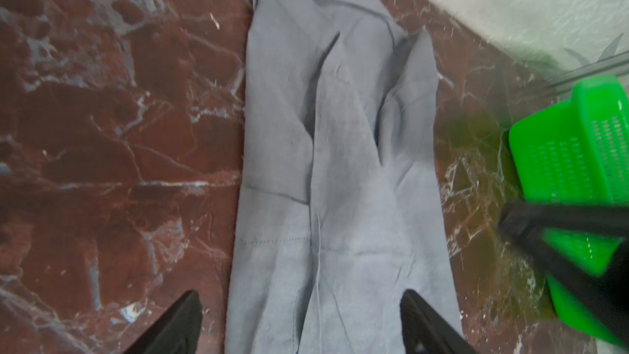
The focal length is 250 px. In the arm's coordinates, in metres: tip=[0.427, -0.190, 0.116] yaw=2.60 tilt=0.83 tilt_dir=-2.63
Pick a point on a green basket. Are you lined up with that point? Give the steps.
Green basket: at (580, 156)
Where the gripper would land if lowered straight down: (234, 270)
Gap right in the image: about 0.421 m
Gap up in the image: about 0.106 m
Image right, in the arm's axes = (cos(yaw), sin(yaw)) = (cos(2.60), sin(2.60)) = (-0.857, 0.516)
Image up, in the arm's axes = (-sin(yaw), cos(yaw)) = (-0.516, -0.857)
Move = gap right * image right + gap up * image up = 0.421 * (-0.857, 0.516) + 0.106 * (-0.516, -0.857) = (-0.415, 0.126) m
New position = tip + move = (0.427, -0.190) + (-0.415, 0.126) = (0.012, -0.064) m
Distance to move = sqrt((-0.415)^2 + 0.126^2) = 0.434 m
Lined up (within 0.02 m)? 0.434 >= 0.02, so no
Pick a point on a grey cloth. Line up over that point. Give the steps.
Grey cloth: at (340, 225)
Where the gripper would land if lowered straight down: (234, 270)
Gap right in the image: about 0.076 m
Gap up in the image: about 0.027 m
Image right, in the arm's axes = (cos(yaw), sin(yaw)) = (cos(2.60), sin(2.60)) = (-0.857, 0.516)
Image up, in the arm's axes = (-sin(yaw), cos(yaw)) = (-0.516, -0.857)
Move = gap right * image right + gap up * image up = 0.076 * (-0.857, 0.516) + 0.027 * (-0.516, -0.857) = (-0.079, 0.016) m
New position = tip + move = (0.427, -0.190) + (-0.079, 0.016) = (0.348, -0.174) m
Distance to move = sqrt((-0.079)^2 + 0.016^2) = 0.081 m
Lined up to begin with (within 0.02 m)? 0.081 >= 0.02, so no
